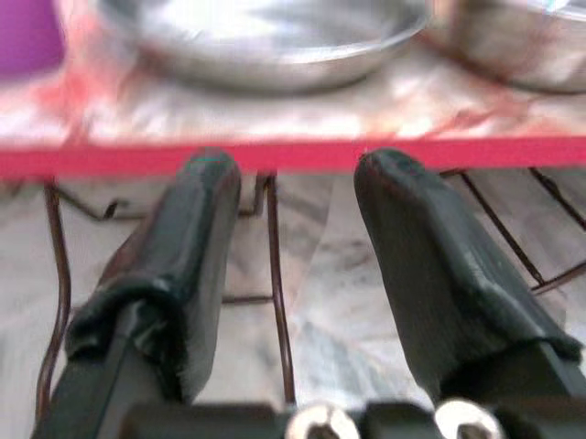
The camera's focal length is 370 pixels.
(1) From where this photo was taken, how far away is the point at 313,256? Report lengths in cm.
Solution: Roughly 103.0 centimeters
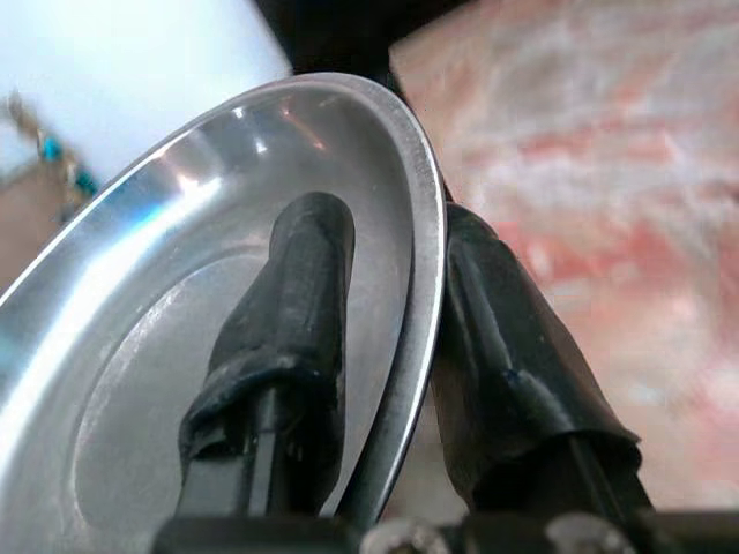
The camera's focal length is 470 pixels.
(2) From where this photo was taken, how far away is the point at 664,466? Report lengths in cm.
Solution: Roughly 14.5 centimeters
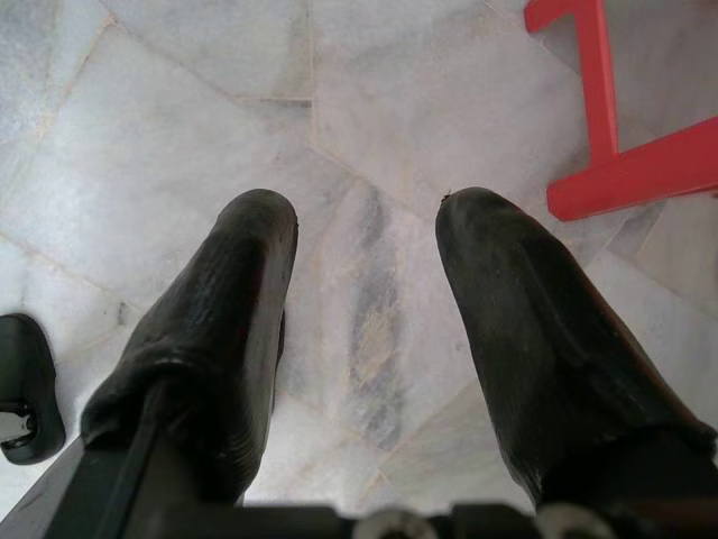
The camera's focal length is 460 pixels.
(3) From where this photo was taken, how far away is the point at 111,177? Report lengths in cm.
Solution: Roughly 59.1 centimeters
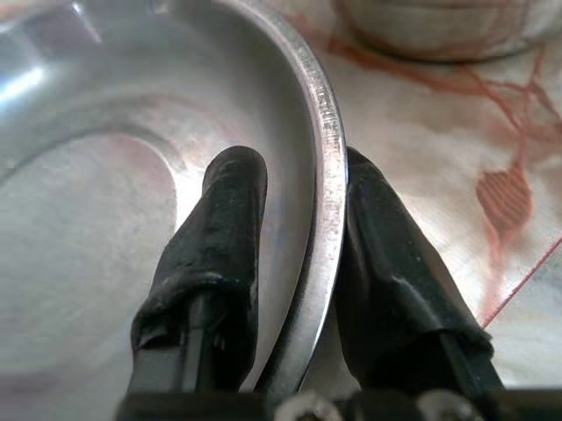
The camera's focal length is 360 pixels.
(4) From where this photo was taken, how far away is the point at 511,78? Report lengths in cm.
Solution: Roughly 12.1 centimeters
